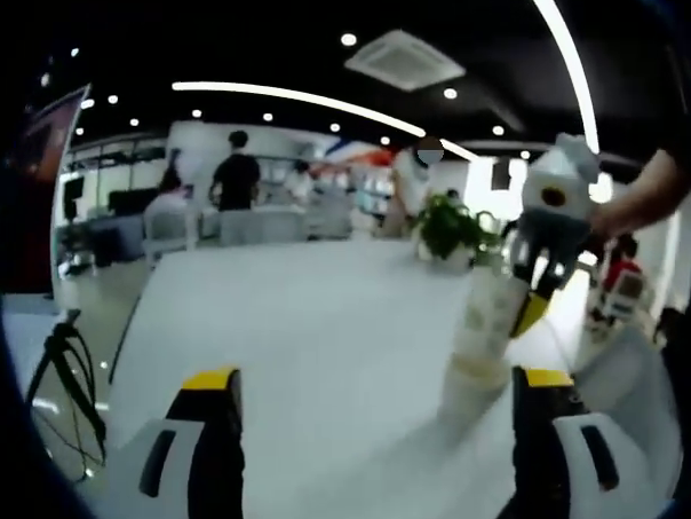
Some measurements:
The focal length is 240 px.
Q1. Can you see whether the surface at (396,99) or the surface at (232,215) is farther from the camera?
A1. the surface at (396,99)

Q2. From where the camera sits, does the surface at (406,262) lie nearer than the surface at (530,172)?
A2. nope

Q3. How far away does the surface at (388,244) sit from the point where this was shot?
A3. 1.428 m

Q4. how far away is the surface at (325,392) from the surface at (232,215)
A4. 1.017 m

